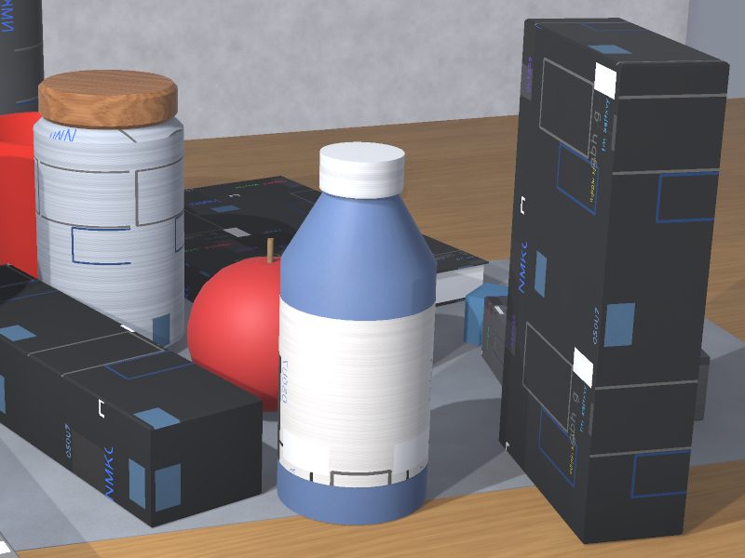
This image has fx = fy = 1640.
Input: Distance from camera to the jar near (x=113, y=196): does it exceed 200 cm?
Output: No.
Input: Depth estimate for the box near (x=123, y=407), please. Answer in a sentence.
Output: Seen from the camera, the box near (x=123, y=407) lies at a depth of 59.2 cm.
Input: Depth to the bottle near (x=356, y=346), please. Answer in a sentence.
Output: The z-distance from the camera to the bottle near (x=356, y=346) is 57.4 cm.
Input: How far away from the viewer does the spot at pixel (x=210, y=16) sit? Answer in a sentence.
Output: From the viewpoint of this photo, the spot at pixel (x=210, y=16) is 413.5 cm away.
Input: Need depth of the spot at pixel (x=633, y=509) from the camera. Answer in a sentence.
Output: From the viewpoint of this photo, the spot at pixel (x=633, y=509) is 58.7 cm away.
